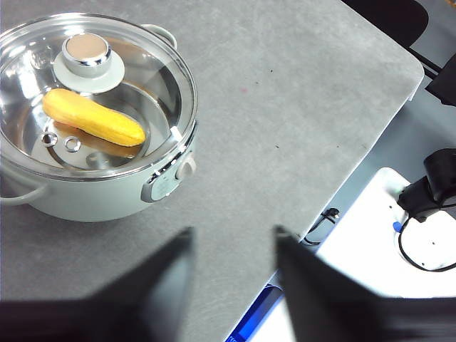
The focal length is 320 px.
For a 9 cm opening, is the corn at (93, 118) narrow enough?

yes

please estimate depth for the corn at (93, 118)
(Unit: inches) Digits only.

15.9

